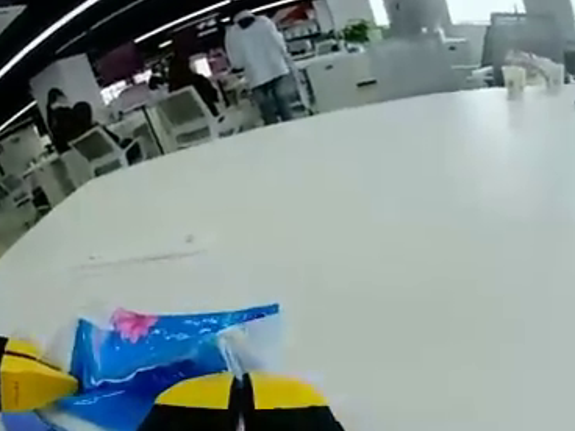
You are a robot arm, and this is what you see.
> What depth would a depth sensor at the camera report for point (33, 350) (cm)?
In camera coordinates, point (33, 350) has a depth of 13 cm.
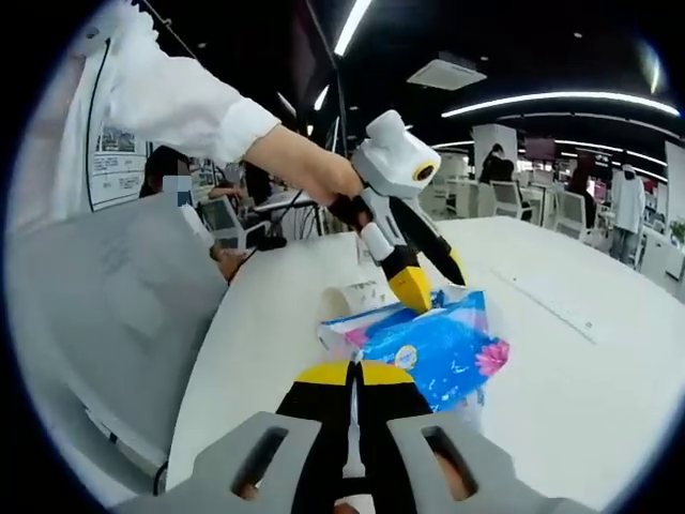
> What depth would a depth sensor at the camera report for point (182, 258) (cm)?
In camera coordinates, point (182, 258) has a depth of 35 cm.
